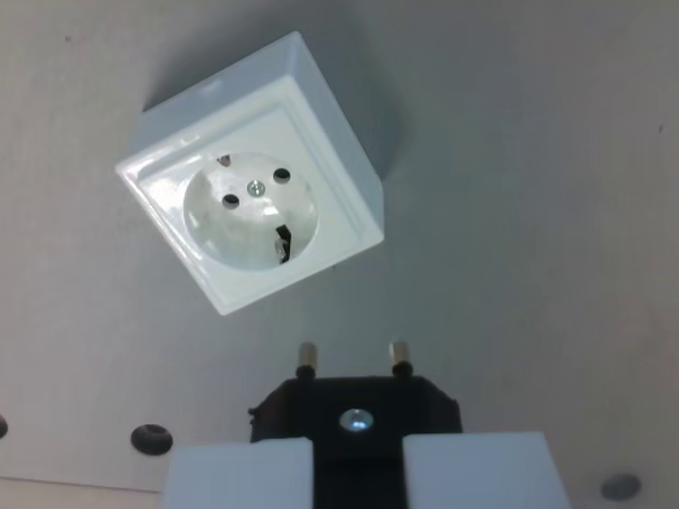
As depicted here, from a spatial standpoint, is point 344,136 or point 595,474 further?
point 595,474

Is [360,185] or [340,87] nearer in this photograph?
[360,185]

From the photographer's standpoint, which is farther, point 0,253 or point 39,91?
point 0,253

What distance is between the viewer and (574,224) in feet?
0.976

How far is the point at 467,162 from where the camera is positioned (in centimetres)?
28.4

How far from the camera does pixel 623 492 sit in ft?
1.200

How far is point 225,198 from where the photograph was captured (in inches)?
10.00

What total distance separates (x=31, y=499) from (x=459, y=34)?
0.278 meters

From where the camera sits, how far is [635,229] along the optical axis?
0.299 m

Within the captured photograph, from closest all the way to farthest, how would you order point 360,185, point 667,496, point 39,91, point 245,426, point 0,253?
point 360,185, point 39,91, point 0,253, point 245,426, point 667,496

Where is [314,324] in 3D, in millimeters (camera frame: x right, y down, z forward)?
(-10, 28, 318)

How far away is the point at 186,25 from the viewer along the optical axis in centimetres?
26.0

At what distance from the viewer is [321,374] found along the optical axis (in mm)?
326

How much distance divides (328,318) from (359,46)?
11.0 cm

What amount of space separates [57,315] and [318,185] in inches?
5.53

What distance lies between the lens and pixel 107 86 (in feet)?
0.883

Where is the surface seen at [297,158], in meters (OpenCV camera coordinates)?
(-0.012, -0.028, 0.229)

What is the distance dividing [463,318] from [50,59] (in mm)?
181

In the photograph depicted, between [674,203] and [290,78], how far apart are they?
159mm

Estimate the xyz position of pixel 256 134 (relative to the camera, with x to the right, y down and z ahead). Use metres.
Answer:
(-0.024, -0.034, 0.225)

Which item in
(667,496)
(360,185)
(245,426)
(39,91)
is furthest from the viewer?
(667,496)

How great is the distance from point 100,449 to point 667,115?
268 mm

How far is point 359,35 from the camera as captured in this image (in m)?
0.262
